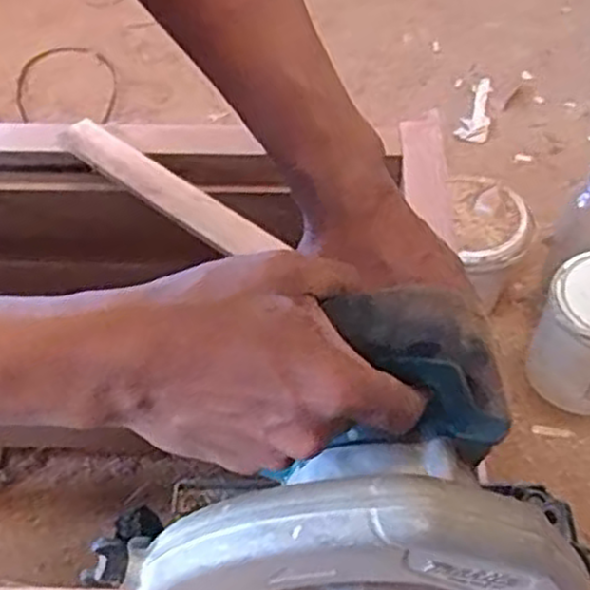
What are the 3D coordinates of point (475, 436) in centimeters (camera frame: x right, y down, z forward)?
(8.4, 6.6, 34.7)

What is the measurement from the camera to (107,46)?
2055 millimetres

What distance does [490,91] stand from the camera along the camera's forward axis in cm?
193.1

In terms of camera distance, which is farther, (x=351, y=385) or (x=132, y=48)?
(x=132, y=48)

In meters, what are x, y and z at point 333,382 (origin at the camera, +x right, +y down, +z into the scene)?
(0.015, 0.033, 0.281)

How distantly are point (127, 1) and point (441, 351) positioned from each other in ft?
6.897

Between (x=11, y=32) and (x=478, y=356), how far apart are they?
2.147 meters

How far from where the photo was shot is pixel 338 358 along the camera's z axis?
0.287 meters

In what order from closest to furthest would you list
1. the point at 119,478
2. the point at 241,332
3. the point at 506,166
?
the point at 241,332 < the point at 119,478 < the point at 506,166

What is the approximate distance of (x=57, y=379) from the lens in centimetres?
27.0

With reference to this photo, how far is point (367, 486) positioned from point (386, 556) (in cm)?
2.6

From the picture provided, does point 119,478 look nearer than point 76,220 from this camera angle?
No

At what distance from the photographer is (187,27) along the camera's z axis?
1.186 ft

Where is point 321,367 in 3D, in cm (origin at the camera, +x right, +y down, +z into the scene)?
(1.0, 2.7, 28.2)

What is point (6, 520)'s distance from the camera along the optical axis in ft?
3.816

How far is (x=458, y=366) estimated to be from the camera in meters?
0.305

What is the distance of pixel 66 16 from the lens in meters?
2.184

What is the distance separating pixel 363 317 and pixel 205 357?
0.066m

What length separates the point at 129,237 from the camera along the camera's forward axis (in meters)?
0.737

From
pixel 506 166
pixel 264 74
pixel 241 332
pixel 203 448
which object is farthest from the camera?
pixel 506 166

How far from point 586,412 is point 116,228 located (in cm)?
90.7

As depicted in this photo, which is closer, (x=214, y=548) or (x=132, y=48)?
(x=214, y=548)

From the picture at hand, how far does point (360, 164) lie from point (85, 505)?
96.2 cm
